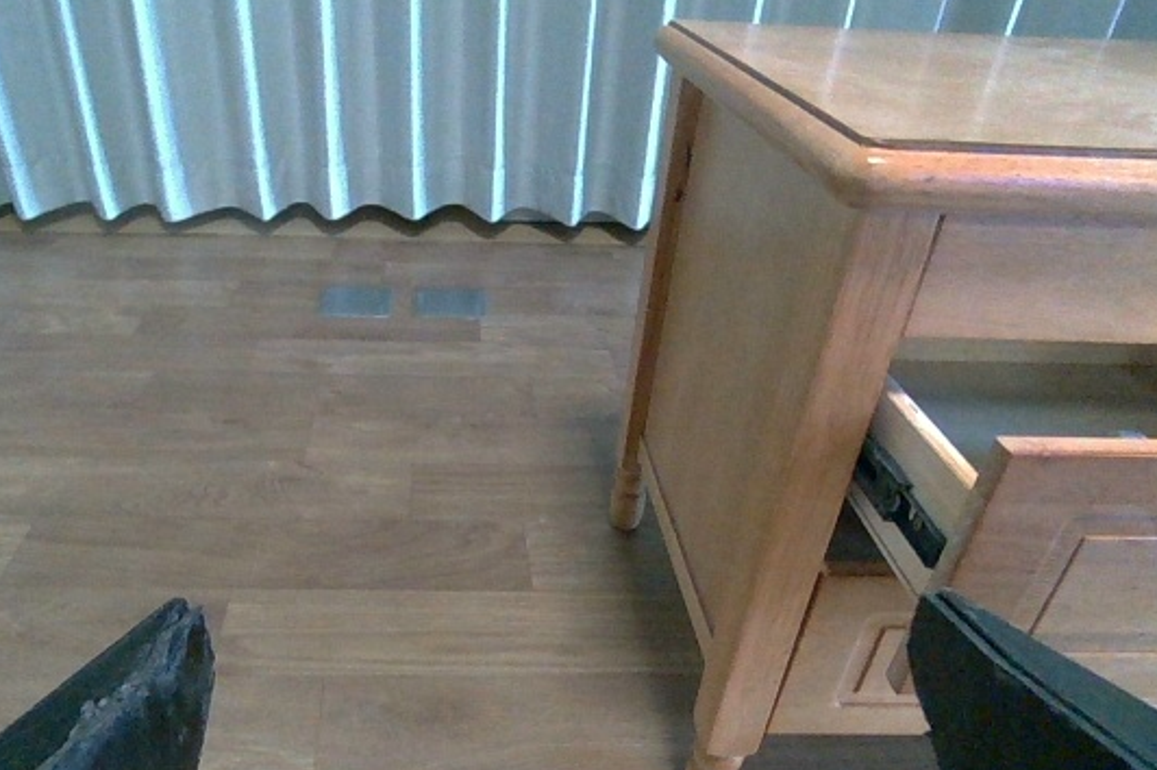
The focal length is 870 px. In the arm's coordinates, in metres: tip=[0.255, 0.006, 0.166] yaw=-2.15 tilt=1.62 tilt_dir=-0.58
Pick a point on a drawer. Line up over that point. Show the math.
Drawer: at (1058, 523)
Where the gripper would land: below the image
Offset right in the image ≈ 0.241 m
Offset up in the image ≈ 0.225 m
Image right, in the arm's axes = (cos(yaw), sin(yaw)) = (cos(-2.15), sin(-2.15)) = (-0.547, -0.837)
Image up, in the arm's axes = (-sin(yaw), cos(yaw)) = (0.837, -0.547)
Move = offset right × image right + offset up × image up = 0.241 × (-0.547, -0.837) + 0.225 × (0.837, -0.547) = (0.056, -0.325) m
Target = tip + move = (0.255, 0.006) + (0.056, -0.325) = (0.311, -0.319) m
Distance to move = √(0.056² + (-0.325)²) = 0.330 m
Lined up before moving (within 0.02 m)? 0.330 ≥ 0.02, so no
